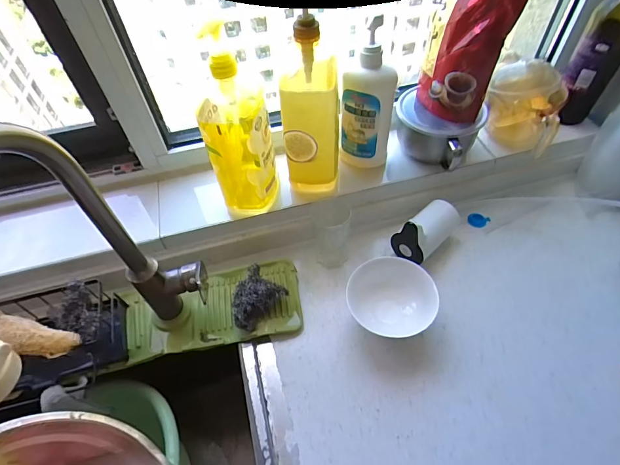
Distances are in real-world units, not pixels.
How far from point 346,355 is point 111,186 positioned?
483 millimetres

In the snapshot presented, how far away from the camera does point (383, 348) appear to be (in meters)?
0.555

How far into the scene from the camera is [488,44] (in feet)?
1.647

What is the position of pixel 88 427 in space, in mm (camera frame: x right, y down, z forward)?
(-240, 211, 405)

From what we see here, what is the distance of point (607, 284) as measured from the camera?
0.608 metres

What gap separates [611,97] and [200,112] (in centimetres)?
66.4

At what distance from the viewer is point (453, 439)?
487 millimetres

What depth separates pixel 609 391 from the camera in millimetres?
508

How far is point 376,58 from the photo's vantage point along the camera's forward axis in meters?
0.536

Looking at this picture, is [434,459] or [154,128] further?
[154,128]

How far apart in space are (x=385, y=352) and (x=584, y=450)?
0.263 meters

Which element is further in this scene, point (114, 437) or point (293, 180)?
point (293, 180)

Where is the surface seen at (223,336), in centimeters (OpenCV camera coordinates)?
(-13.1, 15.8, 57.1)

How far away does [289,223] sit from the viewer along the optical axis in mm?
649

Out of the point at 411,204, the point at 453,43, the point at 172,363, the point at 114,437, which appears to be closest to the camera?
the point at 114,437

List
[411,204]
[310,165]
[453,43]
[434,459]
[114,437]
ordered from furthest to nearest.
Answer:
[411,204]
[310,165]
[453,43]
[434,459]
[114,437]

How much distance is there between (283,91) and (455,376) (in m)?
0.465

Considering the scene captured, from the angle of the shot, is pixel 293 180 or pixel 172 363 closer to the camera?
pixel 293 180

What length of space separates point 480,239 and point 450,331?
7.39 inches

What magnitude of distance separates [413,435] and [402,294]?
187 mm

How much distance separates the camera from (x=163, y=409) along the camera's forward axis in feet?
1.794

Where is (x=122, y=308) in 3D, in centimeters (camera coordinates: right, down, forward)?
(-29.5, 12.0, 58.8)

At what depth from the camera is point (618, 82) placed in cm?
62.1
